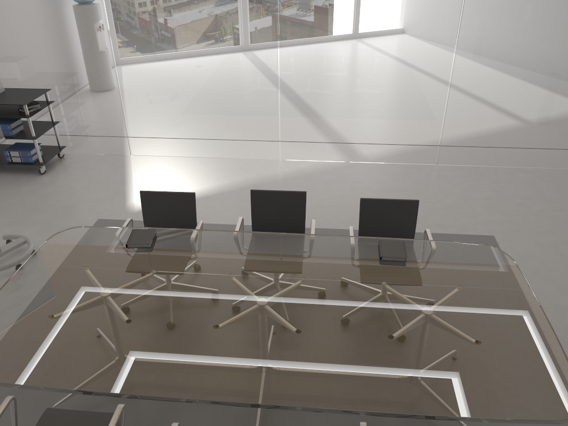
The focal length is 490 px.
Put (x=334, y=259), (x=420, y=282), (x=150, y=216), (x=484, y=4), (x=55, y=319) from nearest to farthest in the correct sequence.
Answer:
1. (x=55, y=319)
2. (x=420, y=282)
3. (x=334, y=259)
4. (x=150, y=216)
5. (x=484, y=4)

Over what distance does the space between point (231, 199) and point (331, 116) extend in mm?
1561

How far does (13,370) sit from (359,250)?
2004 mm

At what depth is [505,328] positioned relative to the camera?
8.33 ft

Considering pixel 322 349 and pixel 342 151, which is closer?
pixel 322 349

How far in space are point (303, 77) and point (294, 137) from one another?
72cm

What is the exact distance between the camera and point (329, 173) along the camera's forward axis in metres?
5.71

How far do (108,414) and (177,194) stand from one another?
5.45 ft

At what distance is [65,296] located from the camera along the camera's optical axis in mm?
2780

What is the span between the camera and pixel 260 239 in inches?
128

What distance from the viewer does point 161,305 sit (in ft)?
8.88

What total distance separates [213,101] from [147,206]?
7.79 feet

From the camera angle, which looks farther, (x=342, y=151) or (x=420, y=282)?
(x=342, y=151)

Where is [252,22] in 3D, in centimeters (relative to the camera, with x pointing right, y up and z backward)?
(-33, 203, -523)

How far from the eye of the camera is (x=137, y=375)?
7.53 ft

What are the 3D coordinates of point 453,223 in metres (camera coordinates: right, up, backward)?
(1.64, -0.10, -4.75)

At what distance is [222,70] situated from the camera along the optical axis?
18.1 feet

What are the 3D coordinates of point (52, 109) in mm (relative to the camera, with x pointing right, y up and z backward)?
(-2799, 1253, -5960)

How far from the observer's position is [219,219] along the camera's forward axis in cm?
486

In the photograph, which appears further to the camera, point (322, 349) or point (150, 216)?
point (150, 216)

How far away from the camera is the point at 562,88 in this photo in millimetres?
5290

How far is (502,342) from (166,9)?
15.1 ft

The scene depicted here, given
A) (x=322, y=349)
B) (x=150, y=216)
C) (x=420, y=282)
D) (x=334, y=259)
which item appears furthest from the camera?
(x=150, y=216)
